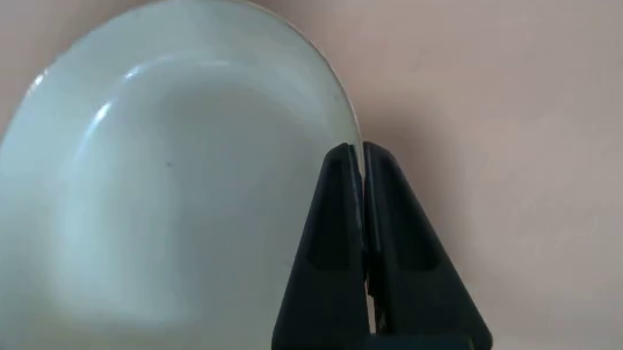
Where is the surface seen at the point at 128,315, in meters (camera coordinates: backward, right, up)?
(-0.149, -0.069, -0.053)

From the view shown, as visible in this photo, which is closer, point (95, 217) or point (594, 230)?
point (594, 230)

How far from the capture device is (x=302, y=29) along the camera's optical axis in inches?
5.83

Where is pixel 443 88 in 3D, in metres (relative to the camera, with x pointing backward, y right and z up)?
(-0.135, 0.048, 0.031)

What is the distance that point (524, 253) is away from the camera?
12.0 centimetres

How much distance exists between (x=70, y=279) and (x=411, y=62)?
152mm

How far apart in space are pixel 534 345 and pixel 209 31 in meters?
0.151

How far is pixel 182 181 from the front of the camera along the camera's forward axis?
6.13 inches

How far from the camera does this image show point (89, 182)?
15.7 cm

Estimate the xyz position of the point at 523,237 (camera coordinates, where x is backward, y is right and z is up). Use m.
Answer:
(-0.121, 0.069, -0.020)

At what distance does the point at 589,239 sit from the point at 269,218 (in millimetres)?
109

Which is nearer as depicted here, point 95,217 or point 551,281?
point 551,281

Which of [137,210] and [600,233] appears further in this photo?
[137,210]

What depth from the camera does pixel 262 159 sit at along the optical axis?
0.147 m

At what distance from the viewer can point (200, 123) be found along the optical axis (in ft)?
0.502

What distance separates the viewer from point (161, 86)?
6.07 inches

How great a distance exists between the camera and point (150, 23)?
0.464 ft

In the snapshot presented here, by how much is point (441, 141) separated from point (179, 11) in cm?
10.4

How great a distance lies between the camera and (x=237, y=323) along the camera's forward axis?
0.475 feet

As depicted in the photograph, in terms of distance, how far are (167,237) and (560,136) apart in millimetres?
150
